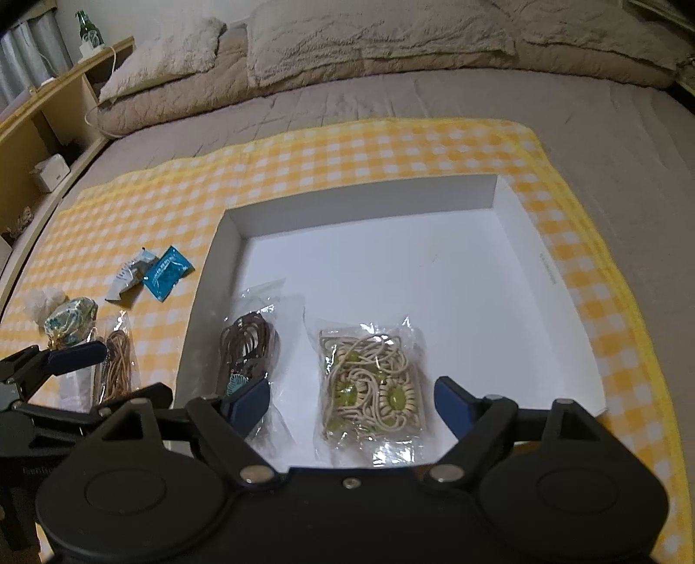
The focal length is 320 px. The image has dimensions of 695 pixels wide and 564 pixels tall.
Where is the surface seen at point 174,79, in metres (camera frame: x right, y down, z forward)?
(-0.523, -0.642, 0.656)

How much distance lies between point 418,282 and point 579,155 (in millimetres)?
400

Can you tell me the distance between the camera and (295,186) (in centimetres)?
43.1

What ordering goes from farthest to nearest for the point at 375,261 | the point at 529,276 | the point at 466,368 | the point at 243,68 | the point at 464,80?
the point at 243,68
the point at 464,80
the point at 375,261
the point at 529,276
the point at 466,368

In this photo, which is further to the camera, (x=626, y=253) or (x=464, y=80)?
(x=464, y=80)

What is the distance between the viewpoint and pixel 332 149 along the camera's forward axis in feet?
1.54

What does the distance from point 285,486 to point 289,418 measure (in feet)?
0.70

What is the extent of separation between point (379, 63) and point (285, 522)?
880mm

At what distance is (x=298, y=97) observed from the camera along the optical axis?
641 millimetres

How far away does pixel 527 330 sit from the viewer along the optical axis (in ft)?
0.87

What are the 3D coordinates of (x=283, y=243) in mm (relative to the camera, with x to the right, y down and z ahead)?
(-84, -67, 366)

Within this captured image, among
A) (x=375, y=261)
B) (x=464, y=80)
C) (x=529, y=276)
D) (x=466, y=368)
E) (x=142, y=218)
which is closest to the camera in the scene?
(x=466, y=368)

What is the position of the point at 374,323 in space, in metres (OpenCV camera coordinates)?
(0.017, 0.020, 0.292)

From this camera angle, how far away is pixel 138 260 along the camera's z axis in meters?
0.37

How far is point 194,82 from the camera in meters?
0.66

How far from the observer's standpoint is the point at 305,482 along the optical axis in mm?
54

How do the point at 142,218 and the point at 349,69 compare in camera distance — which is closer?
the point at 142,218

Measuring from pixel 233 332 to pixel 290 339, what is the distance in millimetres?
56

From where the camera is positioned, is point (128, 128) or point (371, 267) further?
point (128, 128)

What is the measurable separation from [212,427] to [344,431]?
16.5 centimetres

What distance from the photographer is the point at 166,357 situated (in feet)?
0.99

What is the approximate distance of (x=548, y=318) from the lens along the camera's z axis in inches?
10.06

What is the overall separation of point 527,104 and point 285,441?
72.3 cm
